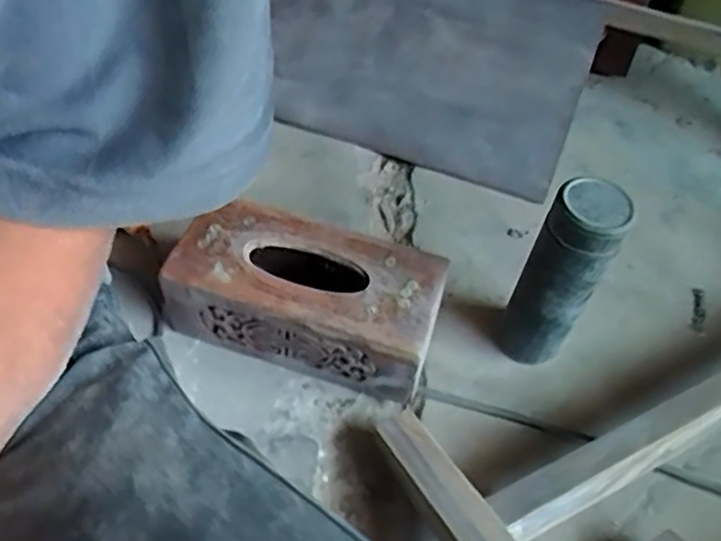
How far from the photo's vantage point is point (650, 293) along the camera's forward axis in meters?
0.831

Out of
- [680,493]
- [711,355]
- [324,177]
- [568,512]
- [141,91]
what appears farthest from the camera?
[324,177]

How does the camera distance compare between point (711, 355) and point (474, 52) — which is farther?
point (474, 52)

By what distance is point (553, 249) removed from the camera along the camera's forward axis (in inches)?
24.14

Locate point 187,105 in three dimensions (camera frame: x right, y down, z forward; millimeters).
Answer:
(-59, -56, 230)

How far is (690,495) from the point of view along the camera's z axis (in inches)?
25.71

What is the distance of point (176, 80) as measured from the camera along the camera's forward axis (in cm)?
23.0

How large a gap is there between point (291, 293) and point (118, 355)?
1.132 feet

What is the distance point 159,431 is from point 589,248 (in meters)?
0.438

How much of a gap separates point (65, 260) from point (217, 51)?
97mm

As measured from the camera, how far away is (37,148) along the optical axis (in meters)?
0.239

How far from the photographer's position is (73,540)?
0.687 ft

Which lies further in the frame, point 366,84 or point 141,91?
point 366,84

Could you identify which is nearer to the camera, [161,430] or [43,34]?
[43,34]

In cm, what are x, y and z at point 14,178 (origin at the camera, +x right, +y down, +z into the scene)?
(-12.1, -3.2, 23.6)

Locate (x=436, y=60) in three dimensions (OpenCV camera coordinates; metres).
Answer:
(0.100, -0.277, 0.894)

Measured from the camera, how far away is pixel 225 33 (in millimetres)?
222

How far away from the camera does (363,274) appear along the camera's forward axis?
2.184 ft

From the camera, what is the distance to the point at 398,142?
2.984 ft

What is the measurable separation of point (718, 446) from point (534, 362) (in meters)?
0.201

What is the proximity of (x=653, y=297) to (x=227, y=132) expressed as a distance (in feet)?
2.344

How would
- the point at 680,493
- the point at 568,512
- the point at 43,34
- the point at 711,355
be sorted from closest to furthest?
the point at 43,34 < the point at 568,512 < the point at 680,493 < the point at 711,355

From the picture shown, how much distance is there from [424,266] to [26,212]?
0.472 metres
